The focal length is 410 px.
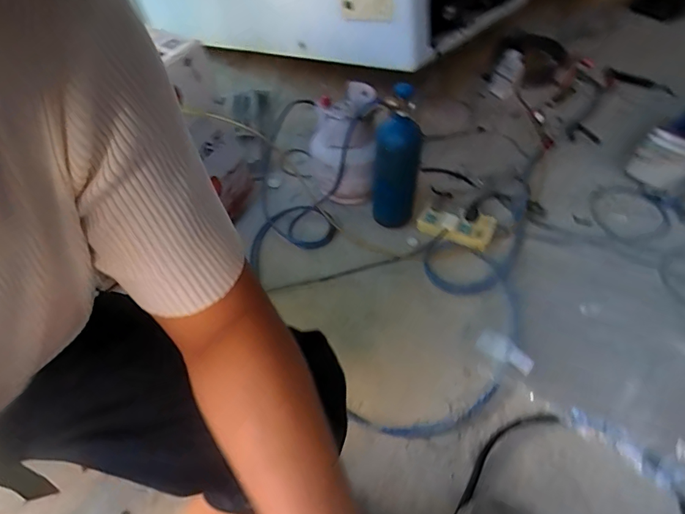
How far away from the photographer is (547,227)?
1057 millimetres

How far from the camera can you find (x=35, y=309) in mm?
241

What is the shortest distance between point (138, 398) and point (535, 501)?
64.9cm

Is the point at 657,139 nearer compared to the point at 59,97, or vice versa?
the point at 59,97

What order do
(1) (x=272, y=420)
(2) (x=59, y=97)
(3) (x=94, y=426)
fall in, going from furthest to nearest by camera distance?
(3) (x=94, y=426) → (1) (x=272, y=420) → (2) (x=59, y=97)

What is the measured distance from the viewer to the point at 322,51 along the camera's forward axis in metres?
1.141

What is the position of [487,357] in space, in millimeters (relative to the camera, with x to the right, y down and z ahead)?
(290, 200, 825)

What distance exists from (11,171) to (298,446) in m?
0.215

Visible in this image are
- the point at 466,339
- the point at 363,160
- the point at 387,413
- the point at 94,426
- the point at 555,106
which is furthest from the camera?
the point at 555,106

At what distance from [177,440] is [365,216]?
31.31 inches

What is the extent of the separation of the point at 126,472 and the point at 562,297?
0.883 metres

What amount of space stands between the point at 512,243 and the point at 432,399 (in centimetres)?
46.1

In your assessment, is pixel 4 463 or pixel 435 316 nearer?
pixel 4 463

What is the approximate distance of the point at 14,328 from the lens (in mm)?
236

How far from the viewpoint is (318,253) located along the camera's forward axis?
1.015 meters

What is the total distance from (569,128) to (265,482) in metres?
1.487

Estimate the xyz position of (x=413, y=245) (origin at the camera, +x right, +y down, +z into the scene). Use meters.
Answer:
(0.177, -0.028, 1.023)

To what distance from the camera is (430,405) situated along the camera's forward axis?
0.791 metres

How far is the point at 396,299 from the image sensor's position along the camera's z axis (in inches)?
36.60

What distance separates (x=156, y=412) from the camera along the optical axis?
0.370m

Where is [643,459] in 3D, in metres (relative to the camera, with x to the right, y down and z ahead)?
(0.491, 0.330, 0.671)

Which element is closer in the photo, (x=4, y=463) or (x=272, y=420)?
(x=272, y=420)

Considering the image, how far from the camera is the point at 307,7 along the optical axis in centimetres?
111.0
